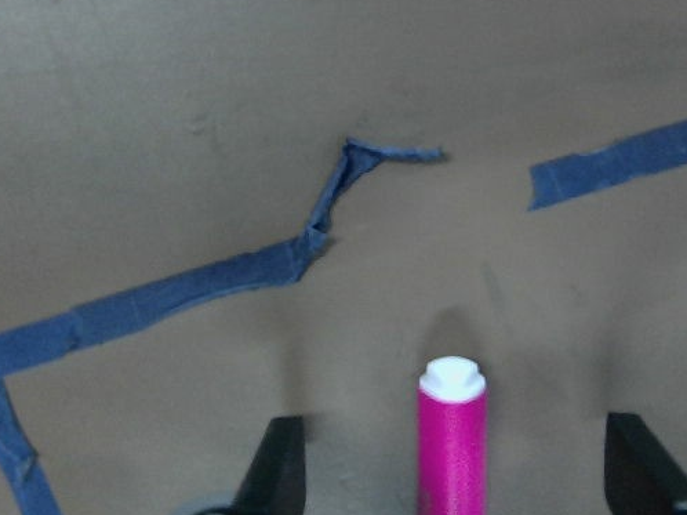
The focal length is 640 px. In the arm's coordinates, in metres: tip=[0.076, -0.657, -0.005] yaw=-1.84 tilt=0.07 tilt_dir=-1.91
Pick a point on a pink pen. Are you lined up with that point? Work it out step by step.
Pink pen: pixel (451, 459)
Where the gripper would land: (454, 446)
Gap right in the image: about -0.002 m
Gap up in the image: about 0.005 m (measured parallel to the ground, though from here the point appears below the landing spot)
Image right, in the arm's axes = (cos(yaw), sin(yaw)) = (cos(-1.84), sin(-1.84)) = (-0.266, -0.964)
Image up, in the arm's axes = (-sin(yaw), cos(yaw)) = (0.964, -0.266)
Move = gap right * image right + gap up * image up = -0.002 * (-0.266, -0.964) + 0.005 * (0.964, -0.266) = (0.005, 0.001) m
Target = tip + move = (0.076, -0.657) + (0.005, 0.001) = (0.081, -0.656) m
Length of the move = sqrt(0.005^2 + 0.001^2) = 0.005 m
Lined up (within 0.02 m)? 0.005 < 0.02, so yes
